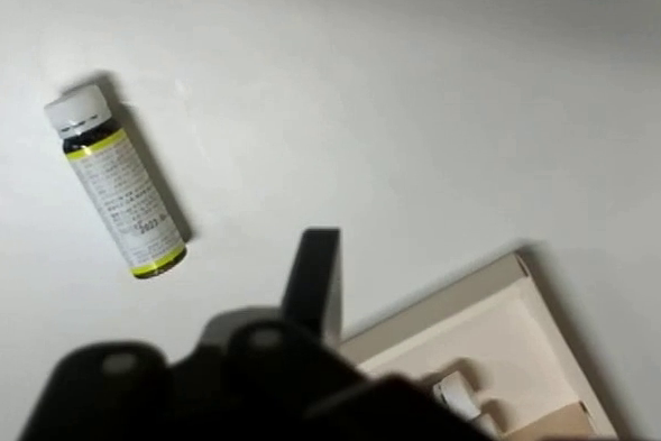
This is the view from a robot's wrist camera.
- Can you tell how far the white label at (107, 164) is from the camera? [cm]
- 31.6cm.
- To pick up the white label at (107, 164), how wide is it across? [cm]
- 2.3cm.
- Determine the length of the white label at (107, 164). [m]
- 0.055m.
